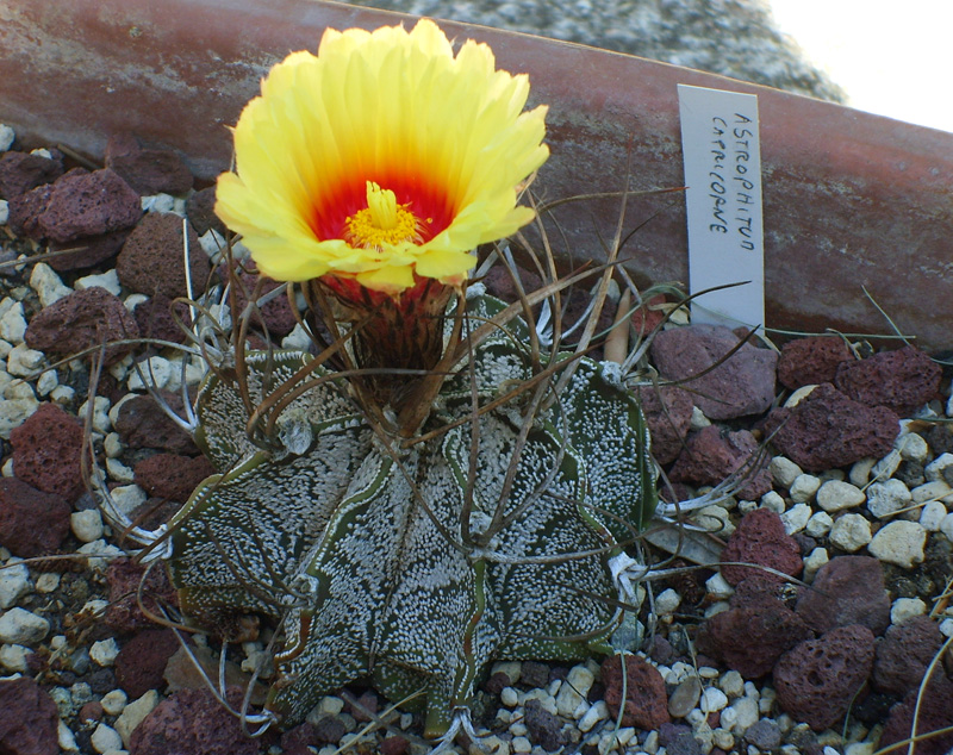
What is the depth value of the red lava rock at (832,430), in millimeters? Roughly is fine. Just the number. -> 306
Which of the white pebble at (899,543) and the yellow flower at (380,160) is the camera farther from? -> white pebble
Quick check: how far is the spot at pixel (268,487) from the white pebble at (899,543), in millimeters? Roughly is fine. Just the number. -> 128
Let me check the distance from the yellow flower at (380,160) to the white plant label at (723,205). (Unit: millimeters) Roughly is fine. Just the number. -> 112
